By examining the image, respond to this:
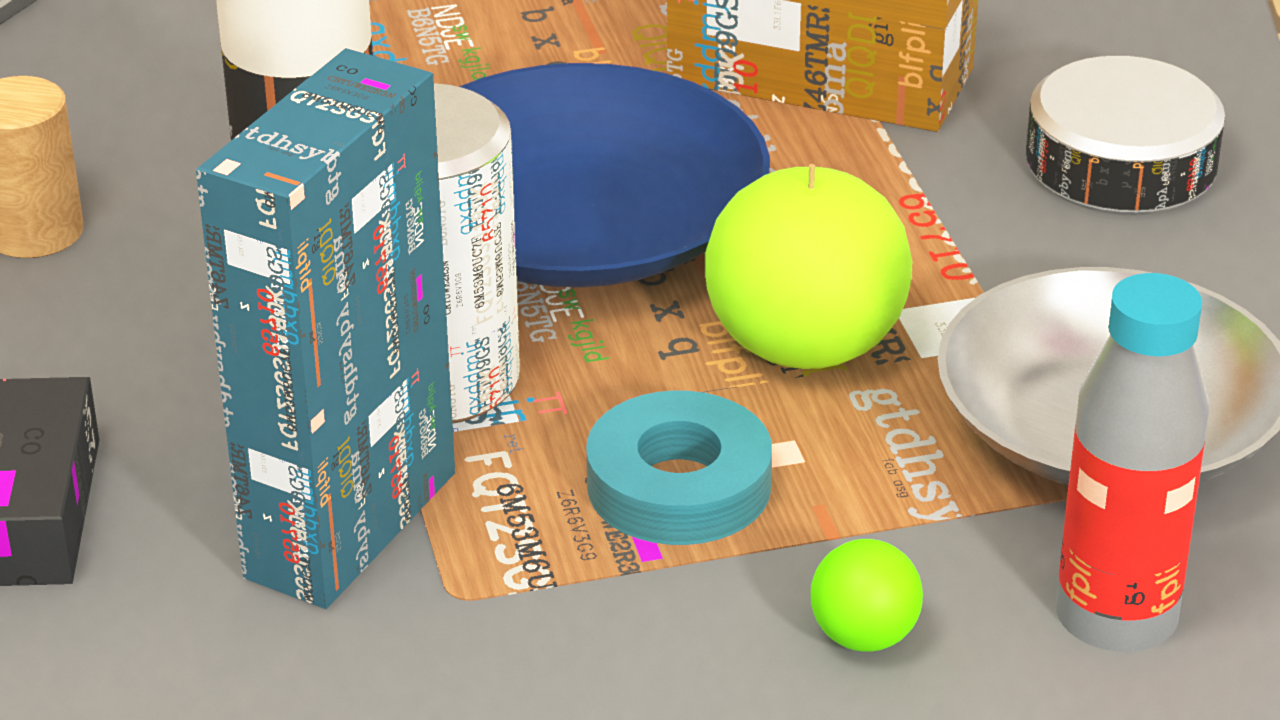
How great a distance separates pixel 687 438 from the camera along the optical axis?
1095 millimetres

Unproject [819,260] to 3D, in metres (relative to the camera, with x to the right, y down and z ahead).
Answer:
(0.070, -0.039, 1.098)

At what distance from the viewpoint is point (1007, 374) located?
3.709 feet

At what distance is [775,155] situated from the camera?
50.30 inches

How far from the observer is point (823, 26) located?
50.45 inches

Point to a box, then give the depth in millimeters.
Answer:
(331,321), 973 millimeters

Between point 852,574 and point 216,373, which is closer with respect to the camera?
point 852,574

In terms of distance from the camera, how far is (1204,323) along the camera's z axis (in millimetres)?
1136

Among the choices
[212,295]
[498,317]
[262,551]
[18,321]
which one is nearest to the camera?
[212,295]

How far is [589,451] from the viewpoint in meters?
1.07

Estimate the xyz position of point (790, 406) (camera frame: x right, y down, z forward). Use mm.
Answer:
(60, 19, 1128)

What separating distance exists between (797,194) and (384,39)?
0.32 metres

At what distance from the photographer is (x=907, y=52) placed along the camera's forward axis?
1.27 metres

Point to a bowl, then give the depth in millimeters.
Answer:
[617,169], 1261 millimeters

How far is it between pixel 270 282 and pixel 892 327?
0.32 meters

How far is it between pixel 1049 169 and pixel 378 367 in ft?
1.20

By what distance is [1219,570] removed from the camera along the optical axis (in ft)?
3.44

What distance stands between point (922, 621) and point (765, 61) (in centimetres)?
36.4
